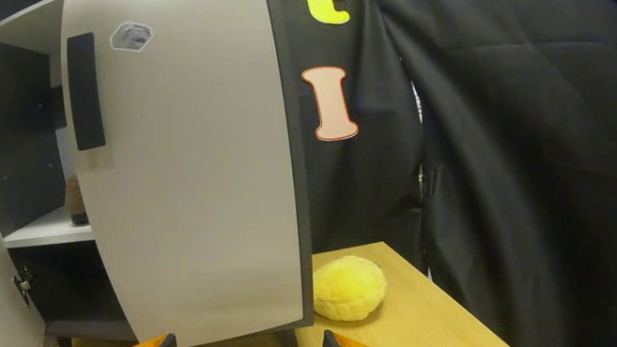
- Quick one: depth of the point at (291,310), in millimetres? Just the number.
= 397
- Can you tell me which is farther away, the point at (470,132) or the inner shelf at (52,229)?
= point at (470,132)
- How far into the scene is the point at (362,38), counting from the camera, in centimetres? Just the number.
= 106.3
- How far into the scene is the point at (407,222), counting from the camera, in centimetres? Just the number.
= 103.1
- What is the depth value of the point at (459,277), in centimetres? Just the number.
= 84.2
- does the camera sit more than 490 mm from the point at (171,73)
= No.
